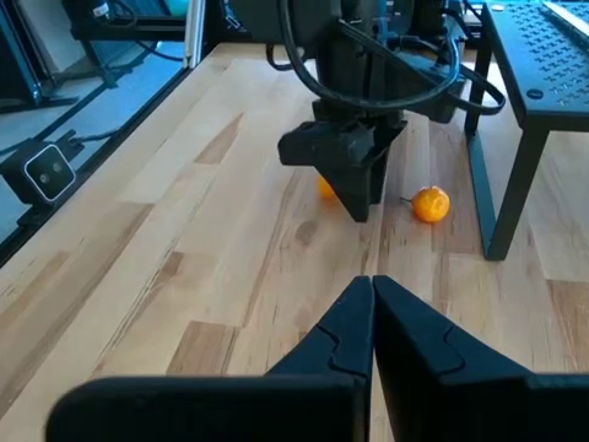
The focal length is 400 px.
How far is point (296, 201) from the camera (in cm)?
38.4
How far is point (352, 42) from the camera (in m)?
0.268
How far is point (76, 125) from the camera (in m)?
2.140
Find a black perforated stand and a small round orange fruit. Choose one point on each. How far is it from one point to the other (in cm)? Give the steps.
Black perforated stand: at (572, 96), depth ≈ 24.4 cm
Small round orange fruit: at (431, 203), depth ≈ 34.5 cm
Offset across the image ≈ 8.9 cm
Depth offset = 34.5 - 24.4 = 10.1 cm
Straight-line distance = √(offset across the image² + depth offset²) = √(8.9² + 10.1²) = 13.5 cm
